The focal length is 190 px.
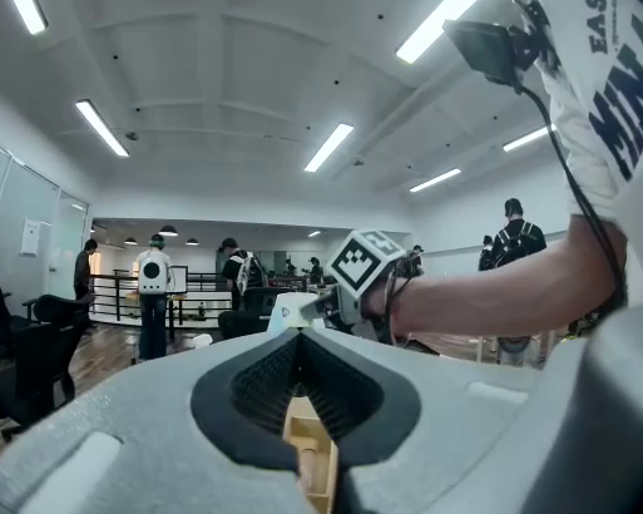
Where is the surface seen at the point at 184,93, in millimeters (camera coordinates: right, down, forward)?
(-1984, -2404, 1768)

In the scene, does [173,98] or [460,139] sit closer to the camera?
[173,98]

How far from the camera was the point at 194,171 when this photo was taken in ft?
10.425

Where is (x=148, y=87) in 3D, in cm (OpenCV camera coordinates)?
(-243.5, -239.8, 140.2)

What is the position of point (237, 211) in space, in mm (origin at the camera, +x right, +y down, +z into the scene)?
(-1703, -919, 3544)

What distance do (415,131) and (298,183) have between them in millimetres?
2676

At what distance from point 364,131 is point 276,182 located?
2.137m

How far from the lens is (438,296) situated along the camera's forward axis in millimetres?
207

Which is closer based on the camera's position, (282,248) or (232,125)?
(232,125)

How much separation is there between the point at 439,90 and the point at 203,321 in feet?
18.772

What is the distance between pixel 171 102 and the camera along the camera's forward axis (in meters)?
1.821

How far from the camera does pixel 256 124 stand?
9.050 ft

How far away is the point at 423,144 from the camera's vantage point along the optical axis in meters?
3.198

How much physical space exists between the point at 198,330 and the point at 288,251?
3400 mm

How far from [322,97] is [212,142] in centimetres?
233.6

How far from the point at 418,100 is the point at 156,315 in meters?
4.757

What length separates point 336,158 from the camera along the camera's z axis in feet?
12.265

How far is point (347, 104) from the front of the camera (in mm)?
2421

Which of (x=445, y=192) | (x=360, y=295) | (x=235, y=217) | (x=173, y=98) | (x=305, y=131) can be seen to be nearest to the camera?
(x=360, y=295)

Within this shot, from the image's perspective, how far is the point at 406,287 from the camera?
0.225 metres

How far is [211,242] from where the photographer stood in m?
5.237

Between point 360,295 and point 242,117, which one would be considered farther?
point 242,117

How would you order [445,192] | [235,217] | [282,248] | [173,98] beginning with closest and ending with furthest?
1. [173,98]
2. [235,217]
3. [445,192]
4. [282,248]
